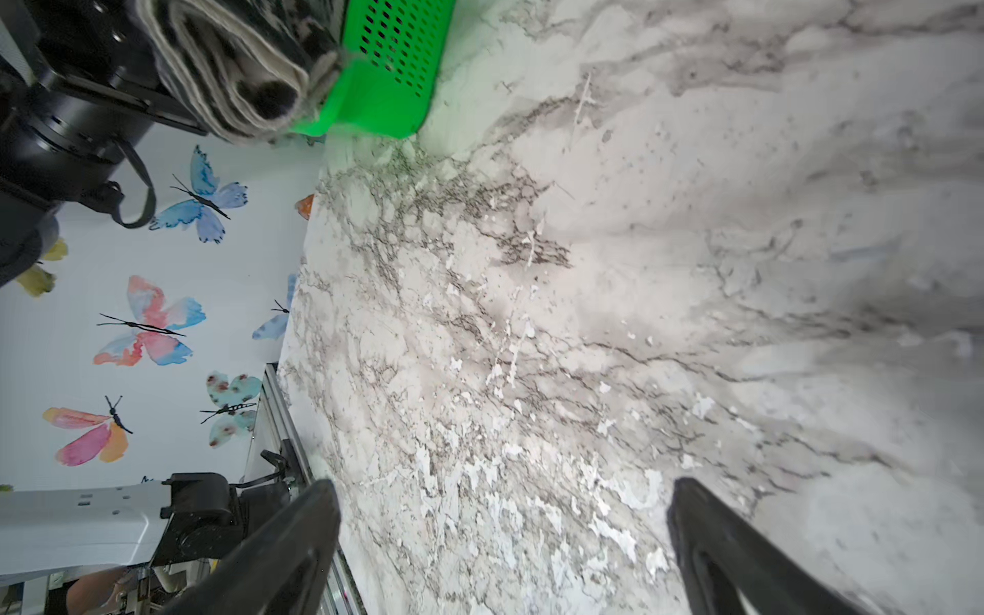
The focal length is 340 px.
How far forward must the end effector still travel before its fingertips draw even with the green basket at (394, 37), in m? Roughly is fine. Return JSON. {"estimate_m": 0.29}
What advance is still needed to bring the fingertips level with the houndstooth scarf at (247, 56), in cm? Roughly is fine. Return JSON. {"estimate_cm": 21}
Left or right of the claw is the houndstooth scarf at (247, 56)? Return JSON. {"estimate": "left"}
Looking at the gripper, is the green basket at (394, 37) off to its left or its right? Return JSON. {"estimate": "left"}
